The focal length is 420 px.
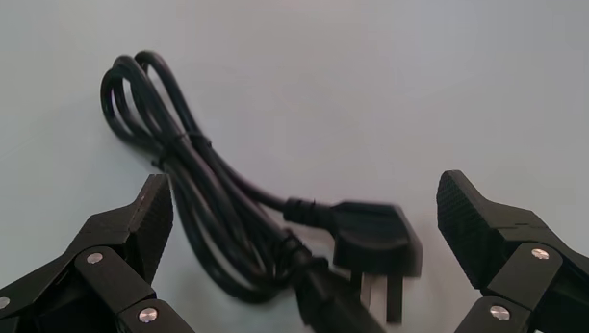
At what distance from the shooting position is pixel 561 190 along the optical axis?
211mm

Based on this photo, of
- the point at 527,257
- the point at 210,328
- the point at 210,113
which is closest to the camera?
the point at 527,257

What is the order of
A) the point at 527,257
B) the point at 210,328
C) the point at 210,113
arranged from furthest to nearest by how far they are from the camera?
the point at 210,113 > the point at 210,328 > the point at 527,257

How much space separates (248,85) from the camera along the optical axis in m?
0.27

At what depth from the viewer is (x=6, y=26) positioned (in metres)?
0.34

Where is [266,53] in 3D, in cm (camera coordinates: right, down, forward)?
(-2.0, -7.7, 28.5)

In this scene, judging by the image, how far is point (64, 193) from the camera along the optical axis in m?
0.25

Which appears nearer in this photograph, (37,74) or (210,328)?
(210,328)

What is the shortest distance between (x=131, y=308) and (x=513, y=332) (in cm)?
7.7

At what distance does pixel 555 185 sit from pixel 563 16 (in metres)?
0.12

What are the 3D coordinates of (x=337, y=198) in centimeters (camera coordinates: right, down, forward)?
(2.2, 1.7, 22.4)

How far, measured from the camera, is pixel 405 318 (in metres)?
0.19

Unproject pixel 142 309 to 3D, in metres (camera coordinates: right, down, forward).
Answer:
(-0.032, 0.030, 0.087)

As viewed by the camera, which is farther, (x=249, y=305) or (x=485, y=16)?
(x=485, y=16)

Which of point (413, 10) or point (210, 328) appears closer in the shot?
point (210, 328)

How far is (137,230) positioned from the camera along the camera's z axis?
0.392ft

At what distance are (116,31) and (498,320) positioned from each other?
32.4cm

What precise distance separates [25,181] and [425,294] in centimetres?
24.7

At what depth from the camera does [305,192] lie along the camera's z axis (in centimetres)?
22.8

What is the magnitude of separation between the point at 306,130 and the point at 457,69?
100 millimetres

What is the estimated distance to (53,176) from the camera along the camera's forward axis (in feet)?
0.85

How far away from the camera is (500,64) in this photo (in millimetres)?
255
